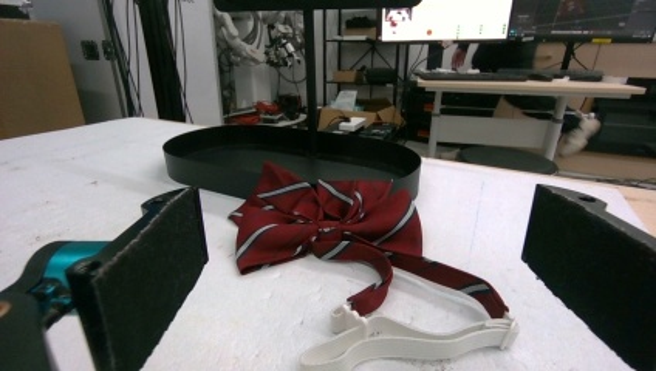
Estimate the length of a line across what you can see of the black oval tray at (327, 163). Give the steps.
True size ~ 26.3 cm
Edge pixels: (166, 161), (420, 161)
Apparent size = 420 - 166 = 254 px
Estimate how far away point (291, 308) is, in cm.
18.4
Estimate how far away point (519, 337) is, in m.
0.166
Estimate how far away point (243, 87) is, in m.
3.119
